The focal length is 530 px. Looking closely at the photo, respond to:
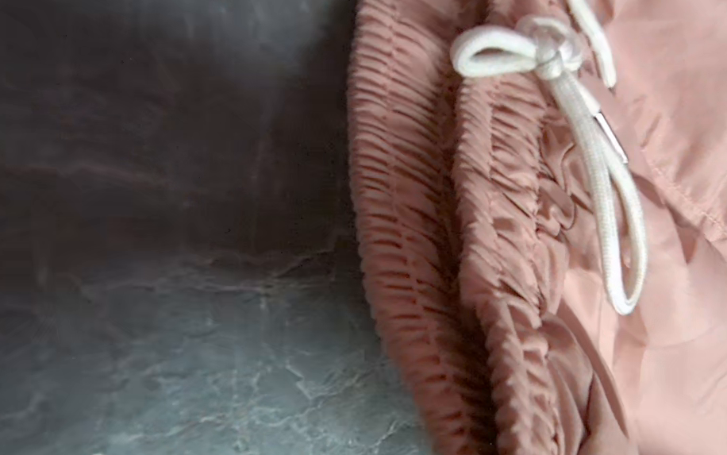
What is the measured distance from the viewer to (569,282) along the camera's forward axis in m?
0.16

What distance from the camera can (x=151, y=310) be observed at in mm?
132

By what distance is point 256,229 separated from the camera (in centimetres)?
14.2

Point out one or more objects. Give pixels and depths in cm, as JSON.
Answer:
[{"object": "white drawstring", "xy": [544, 47], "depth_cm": 13.6}]

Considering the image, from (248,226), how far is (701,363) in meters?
0.20

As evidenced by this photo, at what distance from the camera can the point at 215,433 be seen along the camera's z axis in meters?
0.14

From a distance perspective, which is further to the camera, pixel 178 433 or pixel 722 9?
pixel 722 9

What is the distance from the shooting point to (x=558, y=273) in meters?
0.15

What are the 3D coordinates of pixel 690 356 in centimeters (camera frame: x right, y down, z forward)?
(14.0, 5.3, 20.4)

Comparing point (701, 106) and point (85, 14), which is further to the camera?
point (701, 106)

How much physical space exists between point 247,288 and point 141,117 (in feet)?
0.14

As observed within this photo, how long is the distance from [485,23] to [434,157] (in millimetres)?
41

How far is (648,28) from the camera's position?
0.18 m

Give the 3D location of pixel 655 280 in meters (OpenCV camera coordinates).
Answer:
(0.101, 0.017, 0.167)

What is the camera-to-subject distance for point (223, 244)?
0.453ft

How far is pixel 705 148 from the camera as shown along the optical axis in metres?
0.20

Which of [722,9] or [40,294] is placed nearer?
[40,294]
